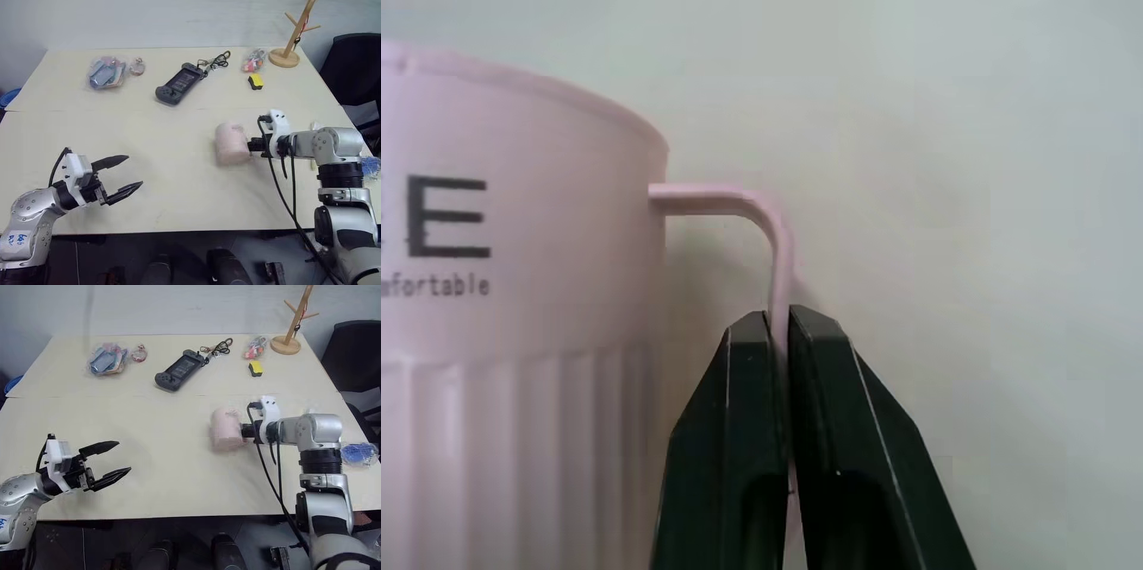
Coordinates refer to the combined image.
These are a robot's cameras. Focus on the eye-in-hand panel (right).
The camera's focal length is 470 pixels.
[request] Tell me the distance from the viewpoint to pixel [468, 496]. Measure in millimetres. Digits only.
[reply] 69
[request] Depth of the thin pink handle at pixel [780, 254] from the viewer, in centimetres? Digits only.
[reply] 8.9
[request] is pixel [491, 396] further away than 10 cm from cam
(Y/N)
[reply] N
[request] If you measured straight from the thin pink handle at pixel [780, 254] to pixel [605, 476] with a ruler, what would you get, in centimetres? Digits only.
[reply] 5.0
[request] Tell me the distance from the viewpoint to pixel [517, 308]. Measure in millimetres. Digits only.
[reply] 71
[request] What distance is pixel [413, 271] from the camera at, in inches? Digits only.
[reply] 2.6
